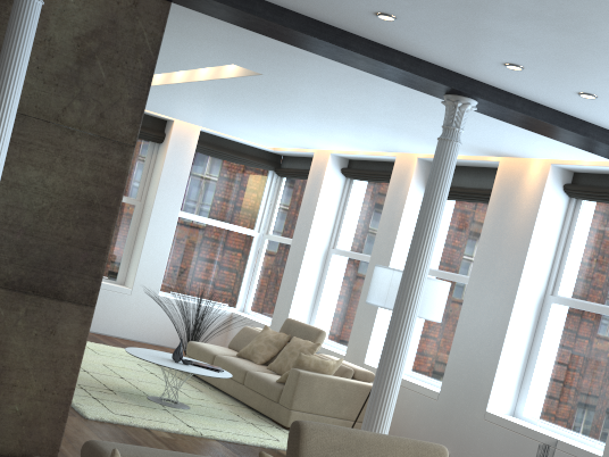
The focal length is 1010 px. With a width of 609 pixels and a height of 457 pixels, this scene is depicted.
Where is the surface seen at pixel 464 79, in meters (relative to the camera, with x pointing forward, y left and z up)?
(6.66, -1.02, 0.96)

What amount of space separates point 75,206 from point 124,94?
729 millimetres

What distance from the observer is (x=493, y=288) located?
9.69 m

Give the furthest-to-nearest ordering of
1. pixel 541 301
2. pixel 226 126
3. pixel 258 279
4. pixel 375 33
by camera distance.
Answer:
pixel 258 279
pixel 226 126
pixel 541 301
pixel 375 33

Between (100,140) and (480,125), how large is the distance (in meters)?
3.56

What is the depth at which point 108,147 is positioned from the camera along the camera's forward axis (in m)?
5.98

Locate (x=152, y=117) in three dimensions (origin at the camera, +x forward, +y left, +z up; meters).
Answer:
(13.49, 2.04, 1.49)

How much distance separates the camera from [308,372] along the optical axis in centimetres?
953

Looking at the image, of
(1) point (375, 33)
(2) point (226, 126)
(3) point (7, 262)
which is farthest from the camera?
(2) point (226, 126)

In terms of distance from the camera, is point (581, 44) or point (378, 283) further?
point (378, 283)

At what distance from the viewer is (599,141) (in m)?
7.28

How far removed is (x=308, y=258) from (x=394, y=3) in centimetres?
761

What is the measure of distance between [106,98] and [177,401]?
3.98 metres

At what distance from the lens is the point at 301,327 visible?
1099 centimetres

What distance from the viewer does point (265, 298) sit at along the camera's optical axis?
14064 millimetres

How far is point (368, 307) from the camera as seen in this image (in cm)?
1132

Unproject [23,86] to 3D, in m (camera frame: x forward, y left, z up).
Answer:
(5.69, 1.61, 0.81)

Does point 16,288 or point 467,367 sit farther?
point 467,367

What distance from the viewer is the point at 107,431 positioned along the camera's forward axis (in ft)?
24.1

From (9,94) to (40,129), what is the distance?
0.42 m

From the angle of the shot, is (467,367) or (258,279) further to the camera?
(258,279)

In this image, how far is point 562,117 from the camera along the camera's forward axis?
7099 mm

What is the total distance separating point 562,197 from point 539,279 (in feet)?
2.56
